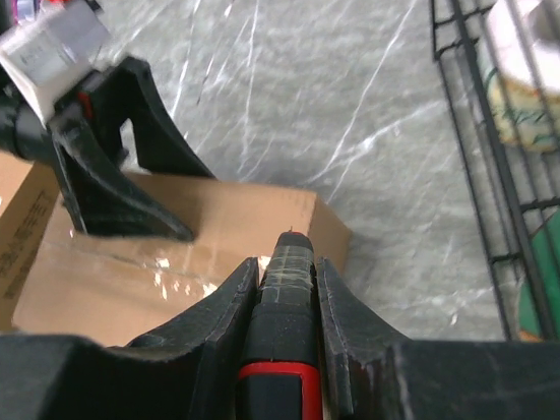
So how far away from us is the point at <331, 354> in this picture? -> 7.0 centimeters
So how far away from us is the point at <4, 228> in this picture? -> 45.6 centimeters
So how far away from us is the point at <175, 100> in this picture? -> 53.4 centimeters
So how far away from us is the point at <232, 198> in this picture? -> 31.9 centimeters
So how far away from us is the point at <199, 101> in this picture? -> 51.6 centimeters
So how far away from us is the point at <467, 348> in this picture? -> 3.3 centimeters
